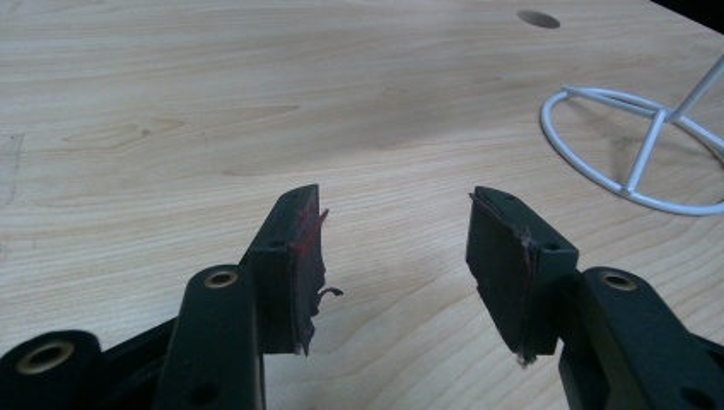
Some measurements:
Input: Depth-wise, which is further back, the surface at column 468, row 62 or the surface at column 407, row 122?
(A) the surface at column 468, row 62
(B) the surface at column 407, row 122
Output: (A)
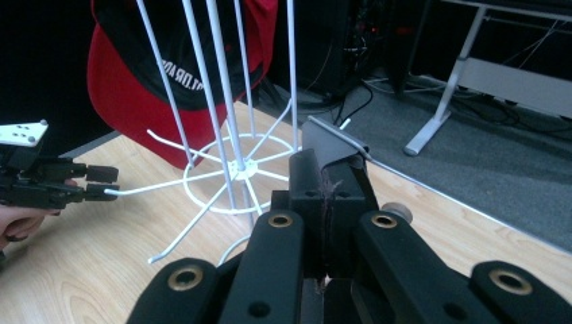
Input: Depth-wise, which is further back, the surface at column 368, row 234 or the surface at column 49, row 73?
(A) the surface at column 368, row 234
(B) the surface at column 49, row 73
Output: (B)
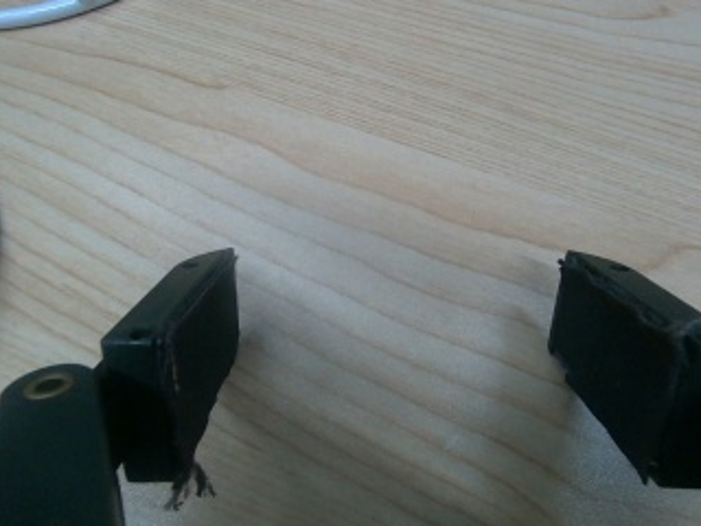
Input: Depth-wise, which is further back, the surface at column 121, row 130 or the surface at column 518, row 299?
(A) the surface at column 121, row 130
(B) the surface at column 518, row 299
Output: (A)
